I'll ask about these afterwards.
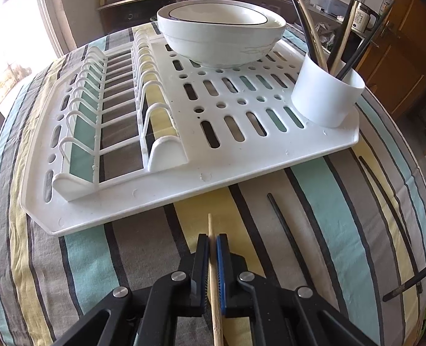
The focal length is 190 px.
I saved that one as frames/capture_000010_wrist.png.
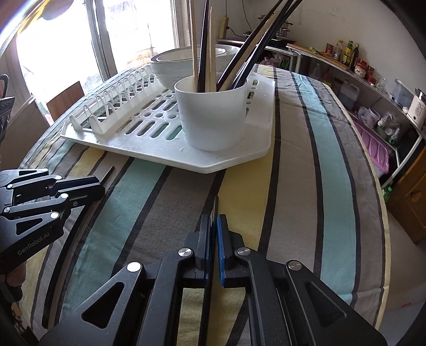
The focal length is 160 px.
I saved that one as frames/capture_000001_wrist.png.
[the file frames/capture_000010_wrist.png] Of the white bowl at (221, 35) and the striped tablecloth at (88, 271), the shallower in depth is the striped tablecloth.
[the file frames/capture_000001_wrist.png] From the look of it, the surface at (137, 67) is 461 mm from the camera.
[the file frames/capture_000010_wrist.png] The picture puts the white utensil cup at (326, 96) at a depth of 143 mm.
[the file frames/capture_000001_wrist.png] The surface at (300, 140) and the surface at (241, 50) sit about 132 mm from each other.
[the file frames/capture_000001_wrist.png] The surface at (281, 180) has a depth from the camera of 152 mm.
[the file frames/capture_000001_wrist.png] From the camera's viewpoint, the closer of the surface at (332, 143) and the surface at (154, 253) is the surface at (154, 253).
